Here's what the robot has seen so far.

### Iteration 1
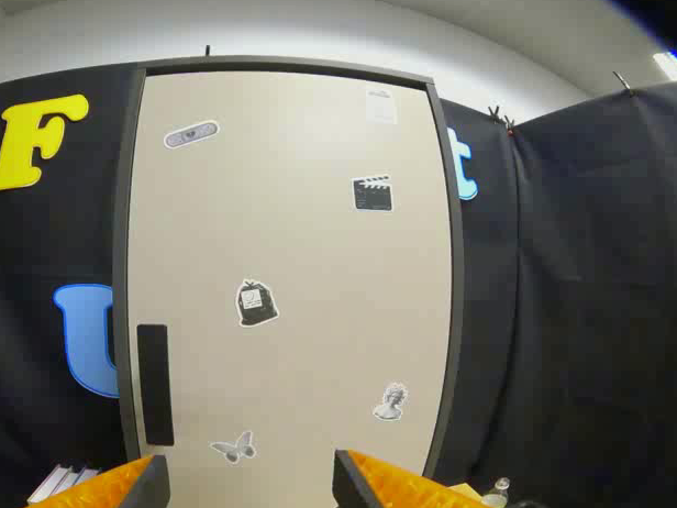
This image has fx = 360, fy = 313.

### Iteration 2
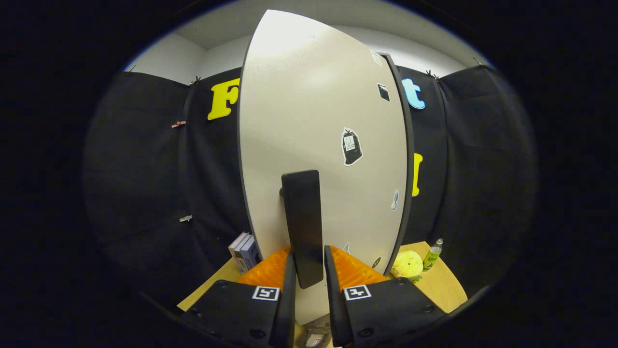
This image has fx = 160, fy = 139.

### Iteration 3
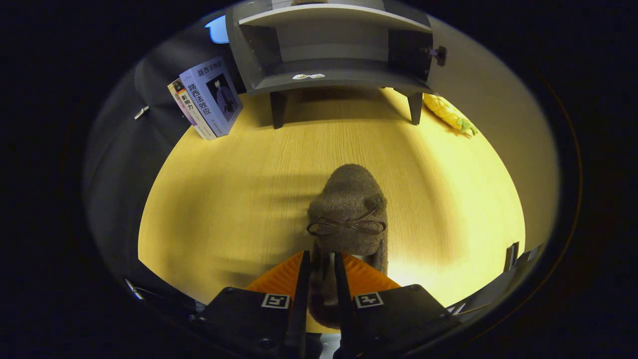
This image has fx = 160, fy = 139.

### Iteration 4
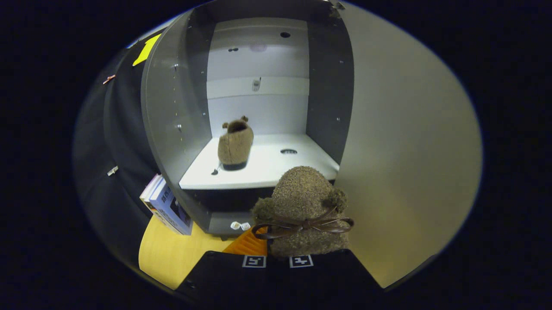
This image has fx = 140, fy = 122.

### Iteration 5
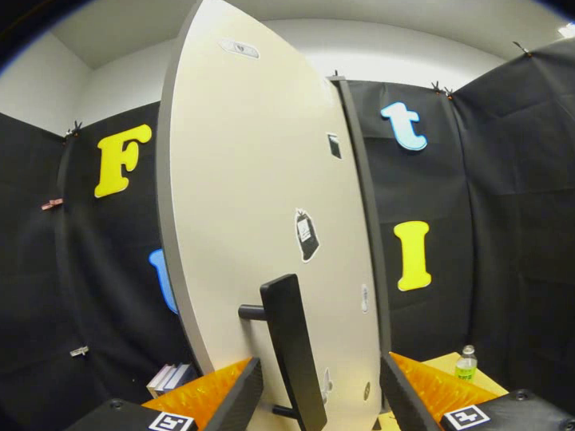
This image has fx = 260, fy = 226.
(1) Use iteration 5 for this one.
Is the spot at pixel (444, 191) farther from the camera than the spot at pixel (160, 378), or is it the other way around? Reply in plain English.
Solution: Between the spot at pixel (444, 191) and the spot at pixel (160, 378), the greater distance from the camera belongs to the spot at pixel (444, 191).
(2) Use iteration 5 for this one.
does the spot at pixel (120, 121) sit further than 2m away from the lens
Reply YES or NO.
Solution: NO
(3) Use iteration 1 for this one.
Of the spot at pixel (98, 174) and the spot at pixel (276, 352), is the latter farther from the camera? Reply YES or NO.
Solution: NO
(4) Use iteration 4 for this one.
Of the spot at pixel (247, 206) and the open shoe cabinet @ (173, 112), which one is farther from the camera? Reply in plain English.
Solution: In terms of distance to the camera, between the open shoe cabinet @ (173, 112) and the spot at pixel (247, 206) the larger belongs to the spot at pixel (247, 206).
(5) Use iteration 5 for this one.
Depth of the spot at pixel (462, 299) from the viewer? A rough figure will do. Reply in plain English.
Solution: The spot at pixel (462, 299) sits 0.89m from the camera.
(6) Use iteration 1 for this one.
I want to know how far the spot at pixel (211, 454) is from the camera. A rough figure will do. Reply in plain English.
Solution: The photo places the spot at pixel (211, 454) at a depth of 0.31m.
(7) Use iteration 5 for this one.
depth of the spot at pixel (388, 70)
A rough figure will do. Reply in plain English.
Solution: The spot at pixel (388, 70) appears at a camera distance of 1.03m.
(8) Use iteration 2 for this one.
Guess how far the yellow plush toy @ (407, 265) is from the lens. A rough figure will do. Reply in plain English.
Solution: The yellow plush toy @ (407, 265) is at a depth of 0.45m.
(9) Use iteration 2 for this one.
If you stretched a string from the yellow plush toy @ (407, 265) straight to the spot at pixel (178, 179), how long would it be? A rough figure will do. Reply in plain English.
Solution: In the real scene, the yellow plush toy @ (407, 265) and the spot at pixel (178, 179) are separated by 1.27m, point to point.
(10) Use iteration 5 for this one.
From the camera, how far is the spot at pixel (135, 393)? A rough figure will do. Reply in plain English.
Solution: By my estimate, the spot at pixel (135, 393) is 0.67m from the camera.
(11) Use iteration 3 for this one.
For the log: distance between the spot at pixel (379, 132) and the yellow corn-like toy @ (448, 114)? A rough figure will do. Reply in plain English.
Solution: From the spot at pixel (379, 132) to the yellow corn-like toy @ (448, 114) it is 0.22m.
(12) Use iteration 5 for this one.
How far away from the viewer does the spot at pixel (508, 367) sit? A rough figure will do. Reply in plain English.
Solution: The spot at pixel (508, 367) is at a depth of 0.60m.
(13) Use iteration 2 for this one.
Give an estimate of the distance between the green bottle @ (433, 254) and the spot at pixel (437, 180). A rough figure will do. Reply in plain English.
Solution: As the crow flies, the green bottle @ (433, 254) to the spot at pixel (437, 180) is 0.62m.
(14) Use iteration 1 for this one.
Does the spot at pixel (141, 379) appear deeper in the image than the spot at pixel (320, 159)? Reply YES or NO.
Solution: NO
